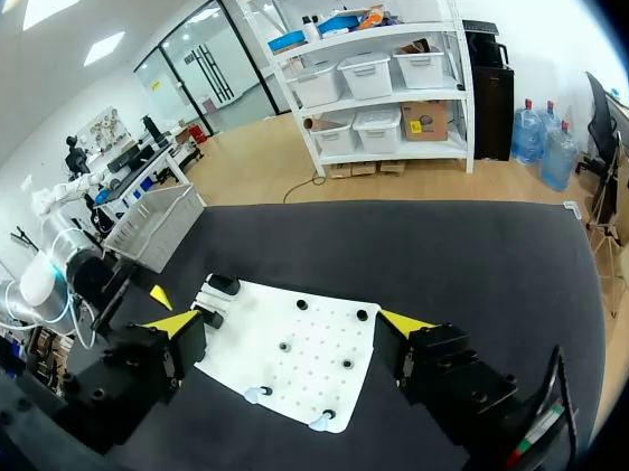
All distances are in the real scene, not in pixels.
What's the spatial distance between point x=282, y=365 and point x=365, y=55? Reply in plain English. The Euclidean distance from point x=282, y=365 to point x=365, y=55 measures 165.7 cm.
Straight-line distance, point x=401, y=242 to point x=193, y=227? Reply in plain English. The distance separating point x=401, y=242 and point x=193, y=227 is roughly 48.3 cm.
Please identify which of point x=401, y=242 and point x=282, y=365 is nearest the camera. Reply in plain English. Of point x=401, y=242 and point x=282, y=365, the lower depth value goes to point x=282, y=365.
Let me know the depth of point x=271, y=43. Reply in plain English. From the lens, point x=271, y=43 is about 108.0 cm away.
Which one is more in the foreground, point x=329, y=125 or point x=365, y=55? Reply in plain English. In the depth comparison of point x=329, y=125 and point x=365, y=55, the closer one is point x=365, y=55.
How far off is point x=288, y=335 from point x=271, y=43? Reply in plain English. In the real scene, point x=271, y=43 and point x=288, y=335 are separated by 154.9 cm, point to point.
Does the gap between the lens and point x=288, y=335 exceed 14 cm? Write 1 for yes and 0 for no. 1
